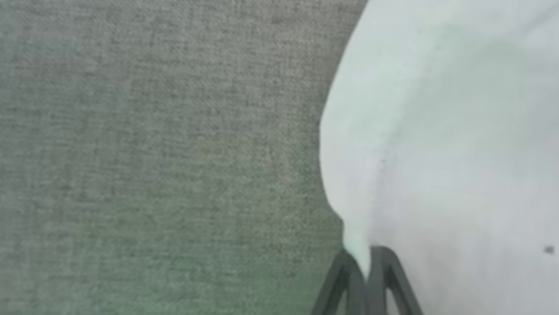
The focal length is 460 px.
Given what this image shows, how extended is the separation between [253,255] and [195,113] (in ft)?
0.116

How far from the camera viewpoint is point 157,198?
0.356 ft

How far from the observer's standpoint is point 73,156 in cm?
11.1

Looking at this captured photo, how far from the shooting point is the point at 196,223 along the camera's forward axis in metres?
0.107

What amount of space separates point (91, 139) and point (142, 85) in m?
0.016

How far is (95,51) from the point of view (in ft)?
0.383

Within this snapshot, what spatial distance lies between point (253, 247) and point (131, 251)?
0.026 meters

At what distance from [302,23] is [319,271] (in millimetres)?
61

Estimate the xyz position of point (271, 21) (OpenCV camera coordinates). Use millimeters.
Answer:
(-1, -34, 118)

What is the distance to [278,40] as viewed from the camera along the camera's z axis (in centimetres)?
11.6

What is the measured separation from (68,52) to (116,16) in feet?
0.044

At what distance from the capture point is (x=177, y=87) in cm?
11.4

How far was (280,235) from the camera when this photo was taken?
10.6cm

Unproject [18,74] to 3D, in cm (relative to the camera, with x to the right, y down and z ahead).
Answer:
(-5.7, -1.8, 11.6)

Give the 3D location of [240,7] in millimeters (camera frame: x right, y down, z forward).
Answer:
(-9, -37, 119)

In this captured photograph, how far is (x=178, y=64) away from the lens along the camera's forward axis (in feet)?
0.379

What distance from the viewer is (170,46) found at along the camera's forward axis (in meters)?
0.116

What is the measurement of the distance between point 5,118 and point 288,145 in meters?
0.062
